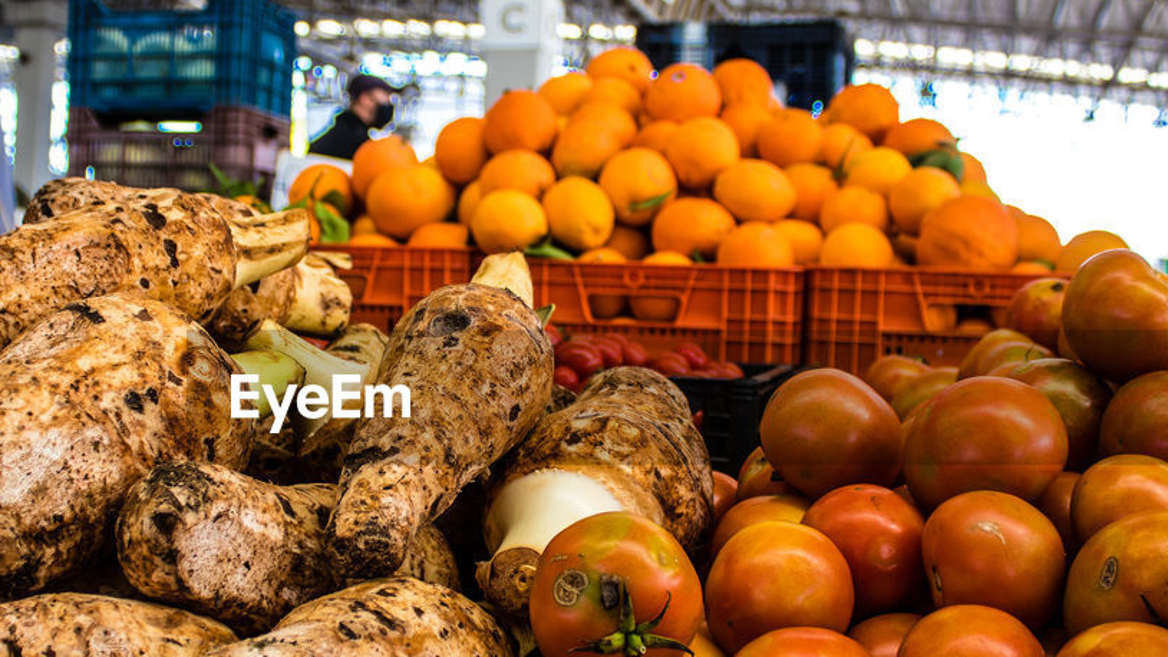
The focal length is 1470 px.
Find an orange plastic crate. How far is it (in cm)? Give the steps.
Location: (679, 306)
Opposite edges: (533, 286), (798, 320)
Apparent size = sqrt((798 - 533)**2 + (320 - 286)**2) = 267 px
Physical size ~ 42.0 cm
Depth = focal length * physical size / apparent size = 1470 * 42.0 / 267 = 231.2 cm
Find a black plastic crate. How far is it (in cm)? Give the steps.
Location: (765, 45)
Opposite edges: (637, 38), (855, 65)
Apparent size = sqrt((855 - 637)**2 + (65 - 38)**2) = 220 px
Physical size ~ 55.5 cm
Depth = focal length * physical size / apparent size = 1470 * 55.5 / 220 = 370.8 cm
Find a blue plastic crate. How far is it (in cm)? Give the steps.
Location: (181, 55)
Opposite edges: (68, 59), (296, 53)
Apparent size = sqrt((296 - 68)**2 + (59 - 53)**2) = 228 px
Physical size ~ 60.1 cm
Depth = focal length * physical size / apparent size = 1470 * 60.1 / 228 = 387.5 cm
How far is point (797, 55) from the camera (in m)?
3.70
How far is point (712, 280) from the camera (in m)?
2.29
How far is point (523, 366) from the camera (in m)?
1.45
